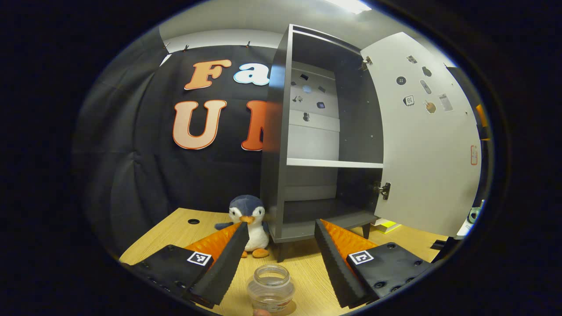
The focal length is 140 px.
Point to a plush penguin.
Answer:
(249, 221)

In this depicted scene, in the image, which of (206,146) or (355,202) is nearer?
(355,202)

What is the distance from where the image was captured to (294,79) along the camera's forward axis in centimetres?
61.0

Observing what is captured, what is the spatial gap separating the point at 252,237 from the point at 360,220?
1.103 ft

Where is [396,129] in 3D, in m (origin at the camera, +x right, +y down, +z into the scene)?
(0.363, -0.106, 0.313)

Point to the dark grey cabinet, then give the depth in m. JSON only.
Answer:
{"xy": [277, 145], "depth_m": 0.311}

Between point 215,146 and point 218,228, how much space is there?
46.4 cm

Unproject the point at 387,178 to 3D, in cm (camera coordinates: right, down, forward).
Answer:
(34.2, 6.8, 34.3)

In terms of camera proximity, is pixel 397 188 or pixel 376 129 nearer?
pixel 397 188

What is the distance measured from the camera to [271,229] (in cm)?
32.5

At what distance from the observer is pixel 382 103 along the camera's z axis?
0.358m

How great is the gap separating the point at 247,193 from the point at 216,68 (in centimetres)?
92.4

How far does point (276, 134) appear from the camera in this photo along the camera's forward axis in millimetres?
331

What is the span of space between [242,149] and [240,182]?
0.196 metres

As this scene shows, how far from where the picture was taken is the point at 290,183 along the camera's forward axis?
0.565 m

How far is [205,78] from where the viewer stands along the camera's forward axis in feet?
2.142

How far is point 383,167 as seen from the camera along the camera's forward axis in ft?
1.202

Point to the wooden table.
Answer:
(303, 267)

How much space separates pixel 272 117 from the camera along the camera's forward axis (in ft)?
1.322

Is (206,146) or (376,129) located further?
(206,146)
